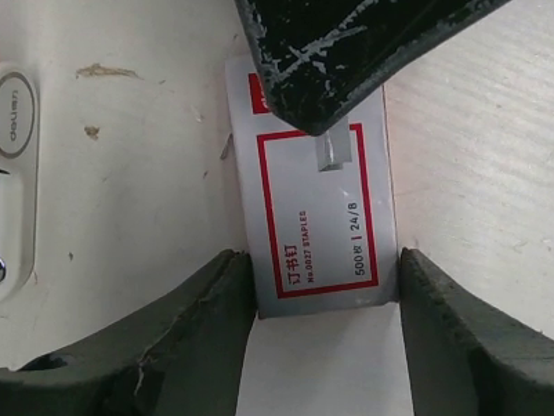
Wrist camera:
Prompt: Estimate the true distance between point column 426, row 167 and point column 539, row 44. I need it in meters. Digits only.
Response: 0.045

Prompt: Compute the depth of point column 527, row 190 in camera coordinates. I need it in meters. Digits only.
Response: 0.147

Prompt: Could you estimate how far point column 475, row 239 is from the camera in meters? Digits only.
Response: 0.150

